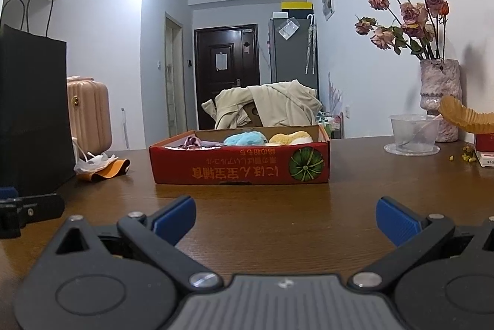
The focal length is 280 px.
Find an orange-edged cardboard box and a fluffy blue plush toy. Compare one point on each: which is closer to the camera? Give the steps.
Orange-edged cardboard box: at (287, 164), depth ≈ 45.7 cm
Fluffy blue plush toy: at (249, 135), depth ≈ 58.2 cm
Depths: 45.7 < 58.2
Closer: orange-edged cardboard box
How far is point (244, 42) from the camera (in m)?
4.794
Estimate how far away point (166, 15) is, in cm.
336.5
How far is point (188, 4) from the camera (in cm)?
435.9
